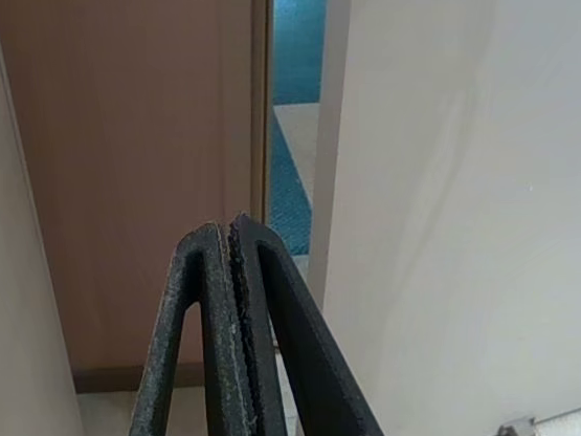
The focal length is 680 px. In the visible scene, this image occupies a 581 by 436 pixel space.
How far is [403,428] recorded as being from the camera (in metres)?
0.915

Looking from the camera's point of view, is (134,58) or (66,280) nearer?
(134,58)

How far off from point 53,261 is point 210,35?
0.382 metres

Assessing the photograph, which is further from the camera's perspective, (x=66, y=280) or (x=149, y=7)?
(x=66, y=280)

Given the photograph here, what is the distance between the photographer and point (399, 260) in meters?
0.742

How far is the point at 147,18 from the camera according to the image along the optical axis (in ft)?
2.582

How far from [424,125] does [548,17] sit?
0.133 metres

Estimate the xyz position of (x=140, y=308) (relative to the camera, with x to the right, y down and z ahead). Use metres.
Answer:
(-0.230, 0.137, 1.006)

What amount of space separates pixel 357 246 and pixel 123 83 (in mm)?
350

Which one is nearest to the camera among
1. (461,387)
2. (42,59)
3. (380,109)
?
(380,109)

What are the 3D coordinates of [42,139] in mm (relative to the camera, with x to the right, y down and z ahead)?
(-316, -101, 832)

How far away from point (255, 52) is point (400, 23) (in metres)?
0.278

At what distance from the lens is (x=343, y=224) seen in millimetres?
687

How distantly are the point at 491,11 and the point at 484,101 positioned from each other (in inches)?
3.28

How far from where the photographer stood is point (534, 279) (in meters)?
0.843

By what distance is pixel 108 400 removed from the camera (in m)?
1.011

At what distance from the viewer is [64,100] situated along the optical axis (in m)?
0.812

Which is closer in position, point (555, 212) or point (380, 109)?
point (380, 109)

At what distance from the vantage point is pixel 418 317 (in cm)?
80.1

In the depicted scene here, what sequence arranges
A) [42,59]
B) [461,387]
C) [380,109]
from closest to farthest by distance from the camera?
1. [380,109]
2. [42,59]
3. [461,387]

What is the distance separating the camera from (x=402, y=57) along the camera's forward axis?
0.614m

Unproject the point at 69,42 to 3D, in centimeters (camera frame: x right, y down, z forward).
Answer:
(-26.0, -20.6, 77.9)

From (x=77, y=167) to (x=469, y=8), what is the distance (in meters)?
0.501
